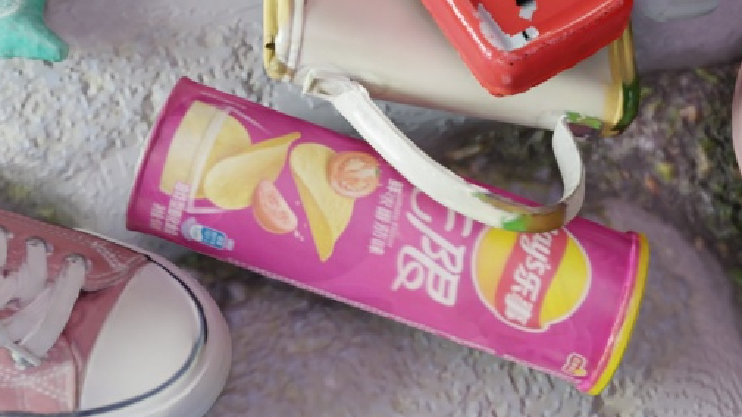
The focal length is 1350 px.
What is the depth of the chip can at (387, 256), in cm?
56.9
